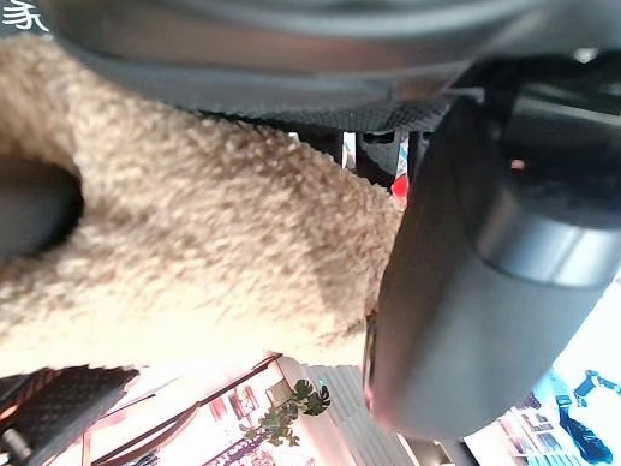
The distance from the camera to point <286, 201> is 8.7 cm.
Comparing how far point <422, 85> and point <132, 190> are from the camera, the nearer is point <422, 85>.
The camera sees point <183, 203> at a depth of 8.0 cm.
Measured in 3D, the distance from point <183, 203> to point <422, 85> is 5.3 cm.
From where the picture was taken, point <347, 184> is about 9.6 cm away.
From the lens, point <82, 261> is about 7.3 cm away.
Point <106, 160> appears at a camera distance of 7.5 cm.
